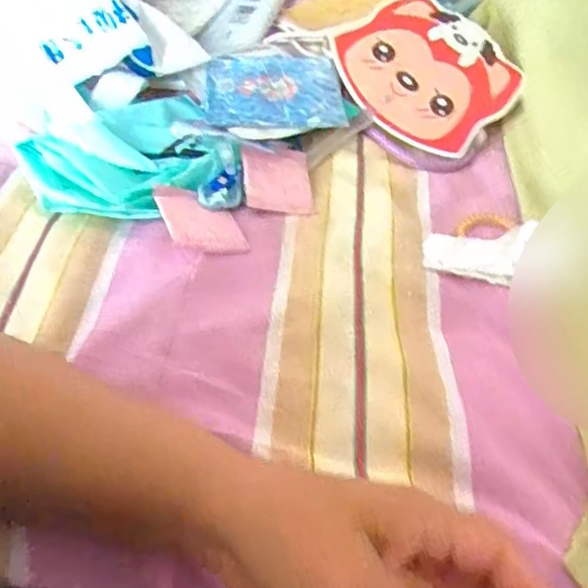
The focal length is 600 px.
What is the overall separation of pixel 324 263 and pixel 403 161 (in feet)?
0.538

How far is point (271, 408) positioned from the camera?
342mm

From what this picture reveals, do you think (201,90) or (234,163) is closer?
(234,163)

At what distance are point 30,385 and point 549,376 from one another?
321mm

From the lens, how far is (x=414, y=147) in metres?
0.541

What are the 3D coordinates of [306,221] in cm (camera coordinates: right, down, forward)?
(1.0, -5.6, 46.4)

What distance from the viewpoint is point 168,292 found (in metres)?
0.399

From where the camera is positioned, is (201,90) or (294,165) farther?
(201,90)

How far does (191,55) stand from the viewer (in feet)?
1.949

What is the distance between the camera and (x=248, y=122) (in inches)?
19.86

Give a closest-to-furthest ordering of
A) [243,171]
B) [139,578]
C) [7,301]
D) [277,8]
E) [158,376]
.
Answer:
[139,578]
[158,376]
[7,301]
[243,171]
[277,8]

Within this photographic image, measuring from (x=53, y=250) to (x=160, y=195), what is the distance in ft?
0.283

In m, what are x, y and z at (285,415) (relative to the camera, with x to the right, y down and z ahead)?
(-0.005, 0.069, 0.336)

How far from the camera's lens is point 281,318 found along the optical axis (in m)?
0.378

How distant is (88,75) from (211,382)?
0.355 m

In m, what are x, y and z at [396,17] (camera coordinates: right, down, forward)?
(0.103, -0.278, 0.599)

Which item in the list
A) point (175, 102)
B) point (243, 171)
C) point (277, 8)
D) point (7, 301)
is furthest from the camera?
point (277, 8)

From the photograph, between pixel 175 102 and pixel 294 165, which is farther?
pixel 175 102

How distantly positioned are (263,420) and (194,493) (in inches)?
4.00

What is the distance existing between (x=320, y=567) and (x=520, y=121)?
1.518 feet

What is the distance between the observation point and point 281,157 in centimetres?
48.9

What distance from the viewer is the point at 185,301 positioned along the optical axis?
0.391 meters

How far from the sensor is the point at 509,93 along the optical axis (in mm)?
560
